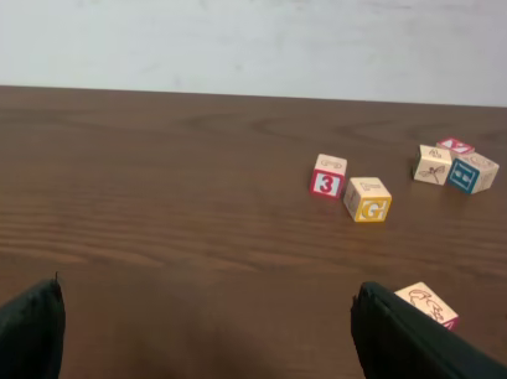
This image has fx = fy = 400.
> Is the target, the pale block located at (x=418, y=294), left or right of where the fingers are?
right
> Please report the distance between the lens and the pale block located at (x=418, y=294). [millimeters] Number only.
265
